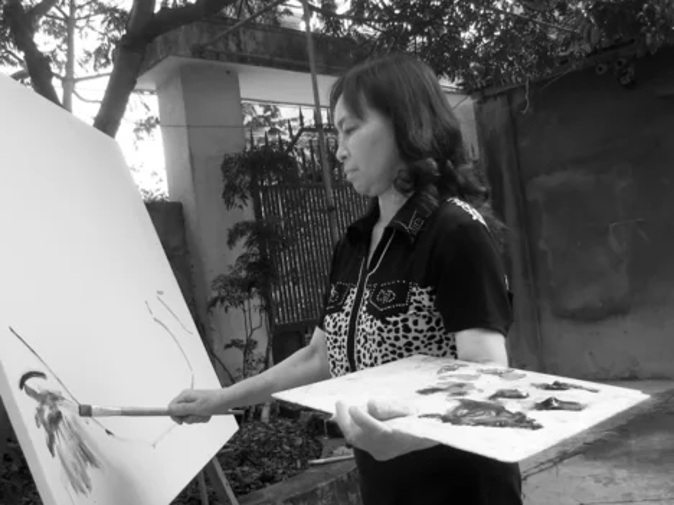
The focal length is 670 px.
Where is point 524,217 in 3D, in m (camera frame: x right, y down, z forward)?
(1.51, -0.28, 5.51)

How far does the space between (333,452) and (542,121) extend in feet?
11.2

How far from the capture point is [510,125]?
550 centimetres

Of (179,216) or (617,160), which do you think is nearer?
(179,216)

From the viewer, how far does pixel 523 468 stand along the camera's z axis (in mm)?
3375

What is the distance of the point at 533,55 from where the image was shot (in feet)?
13.9

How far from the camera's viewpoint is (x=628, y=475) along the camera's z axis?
3.14 metres

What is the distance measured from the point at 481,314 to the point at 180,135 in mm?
3706

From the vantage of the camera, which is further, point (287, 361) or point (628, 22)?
point (628, 22)

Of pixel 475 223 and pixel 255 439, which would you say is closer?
pixel 475 223

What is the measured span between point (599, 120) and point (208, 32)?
9.48 feet

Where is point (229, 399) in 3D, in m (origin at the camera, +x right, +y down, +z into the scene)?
(-0.19, 0.25, 1.15)

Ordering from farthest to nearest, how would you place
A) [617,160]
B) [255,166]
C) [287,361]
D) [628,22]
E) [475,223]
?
[617,160] > [255,166] > [628,22] > [287,361] > [475,223]

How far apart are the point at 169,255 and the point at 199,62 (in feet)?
4.19

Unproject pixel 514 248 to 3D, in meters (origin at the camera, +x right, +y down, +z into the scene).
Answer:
(1.44, -0.03, 5.53)

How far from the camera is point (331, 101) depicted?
1159mm

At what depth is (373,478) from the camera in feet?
3.44

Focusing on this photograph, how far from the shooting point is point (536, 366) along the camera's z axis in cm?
543

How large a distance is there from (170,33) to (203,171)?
34.1 inches

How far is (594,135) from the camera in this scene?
5.14 meters

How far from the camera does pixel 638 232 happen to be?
497cm

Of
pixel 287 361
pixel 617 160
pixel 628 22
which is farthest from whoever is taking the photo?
pixel 617 160

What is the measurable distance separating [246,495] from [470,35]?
2758 millimetres
